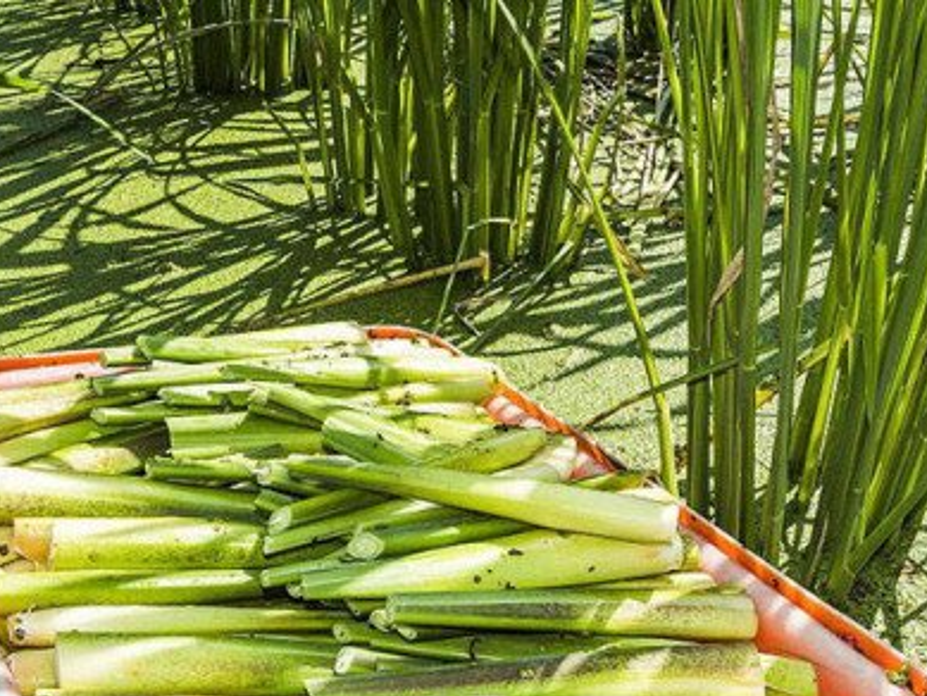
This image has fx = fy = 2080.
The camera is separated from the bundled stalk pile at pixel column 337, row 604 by 5.3 feet.
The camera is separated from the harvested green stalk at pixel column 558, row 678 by 4.9 feet.
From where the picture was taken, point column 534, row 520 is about 5.3 feet away.
